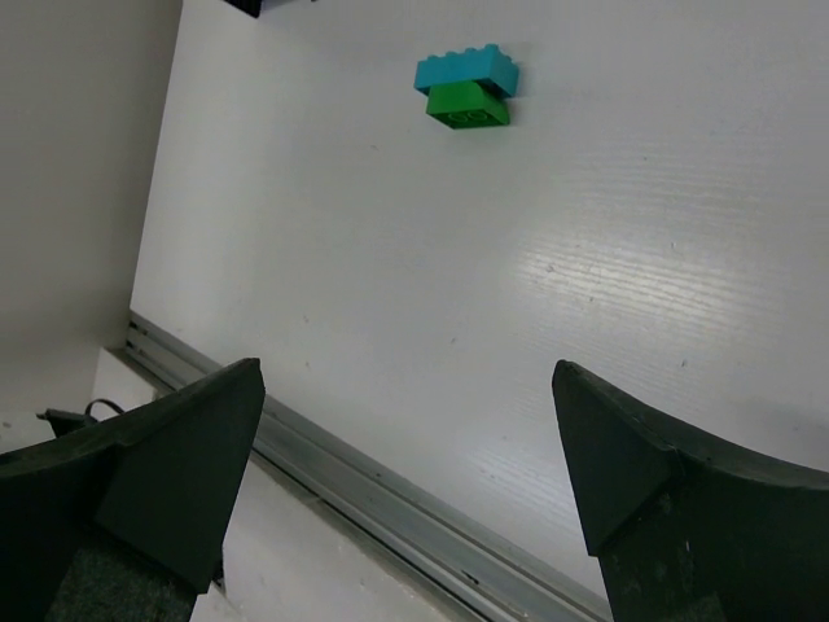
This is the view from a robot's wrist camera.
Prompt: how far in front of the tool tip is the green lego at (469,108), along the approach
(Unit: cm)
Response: 22.0

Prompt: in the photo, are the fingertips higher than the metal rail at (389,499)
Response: yes

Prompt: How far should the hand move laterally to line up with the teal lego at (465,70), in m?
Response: right 0.029

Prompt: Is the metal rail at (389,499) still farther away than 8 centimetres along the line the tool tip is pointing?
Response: no

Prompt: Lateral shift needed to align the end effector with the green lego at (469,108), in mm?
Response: right 32

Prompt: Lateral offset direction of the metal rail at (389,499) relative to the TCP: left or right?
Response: left

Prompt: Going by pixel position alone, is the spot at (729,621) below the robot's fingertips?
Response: yes

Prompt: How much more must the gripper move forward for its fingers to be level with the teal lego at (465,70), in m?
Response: 0.240

